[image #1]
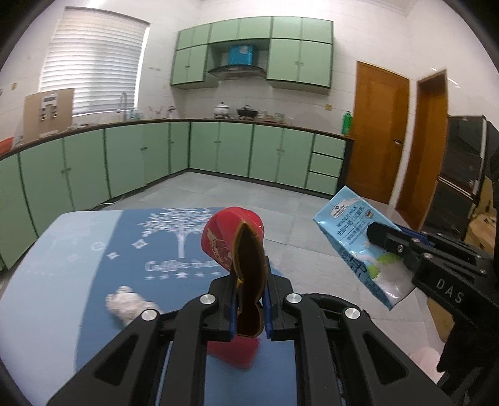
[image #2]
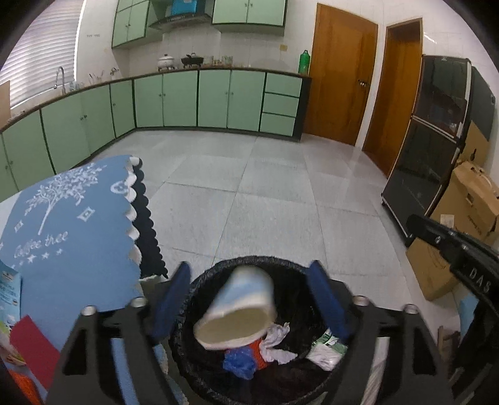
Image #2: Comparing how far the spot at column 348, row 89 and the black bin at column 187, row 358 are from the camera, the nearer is the black bin at column 187, row 358.
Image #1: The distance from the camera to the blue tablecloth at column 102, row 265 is 0.9 feet.
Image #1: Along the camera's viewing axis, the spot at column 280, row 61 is 5.7 feet out.
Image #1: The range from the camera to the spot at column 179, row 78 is 7.2 feet.
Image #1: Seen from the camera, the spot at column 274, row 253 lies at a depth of 3.8 feet.
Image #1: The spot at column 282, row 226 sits 4.9 feet from the camera.
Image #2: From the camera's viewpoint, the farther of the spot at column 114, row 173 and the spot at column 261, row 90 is the spot at column 261, row 90.
